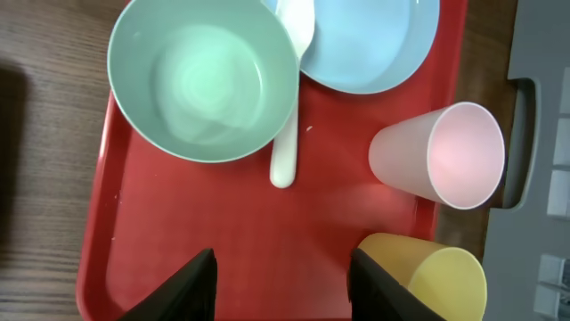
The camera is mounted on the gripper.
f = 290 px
[request] Does the ray from the fingers go within 30 millimeters of the white spoon?
[reply] nope
[request] By how much should the gripper move forward to bring its tips level with the white spoon in millimetres? A rough figure will do.
[reply] roughly 176 millimeters
